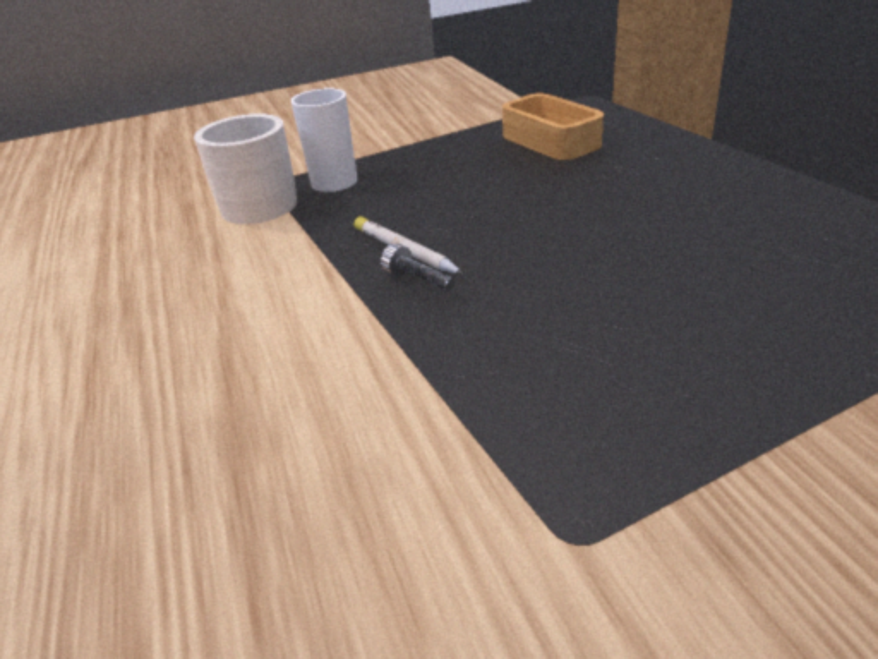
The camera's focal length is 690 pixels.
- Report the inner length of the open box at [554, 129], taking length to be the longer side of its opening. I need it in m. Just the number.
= 0.072
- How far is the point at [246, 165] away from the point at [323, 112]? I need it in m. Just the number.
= 0.069
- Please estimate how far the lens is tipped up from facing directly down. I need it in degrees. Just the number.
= 54
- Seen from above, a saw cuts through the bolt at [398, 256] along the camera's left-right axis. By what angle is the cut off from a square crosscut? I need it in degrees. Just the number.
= 41
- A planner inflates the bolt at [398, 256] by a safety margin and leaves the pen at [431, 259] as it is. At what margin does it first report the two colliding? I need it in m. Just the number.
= 0.007
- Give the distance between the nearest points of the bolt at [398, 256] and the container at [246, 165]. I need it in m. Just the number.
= 0.123
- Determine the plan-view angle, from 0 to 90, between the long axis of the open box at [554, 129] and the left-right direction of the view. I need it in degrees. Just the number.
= 56
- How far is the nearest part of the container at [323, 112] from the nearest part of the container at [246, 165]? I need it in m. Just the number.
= 0.013
